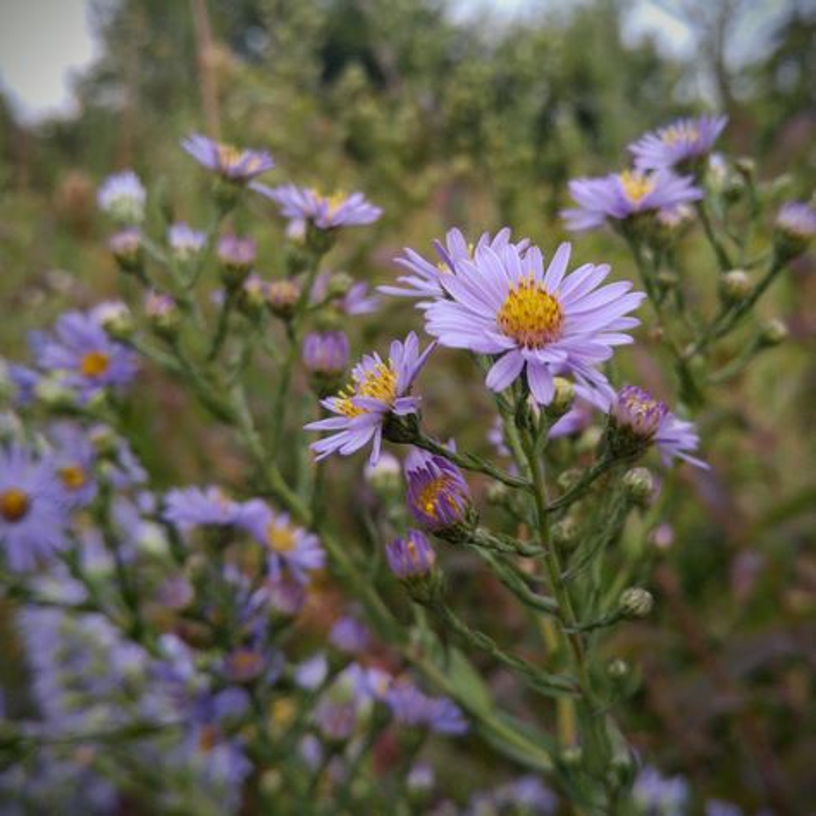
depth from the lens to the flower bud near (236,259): 24.3 cm
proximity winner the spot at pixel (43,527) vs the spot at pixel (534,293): The spot at pixel (534,293)
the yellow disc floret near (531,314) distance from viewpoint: 17.8 cm
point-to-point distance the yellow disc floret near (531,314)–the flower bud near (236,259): 8.1 cm
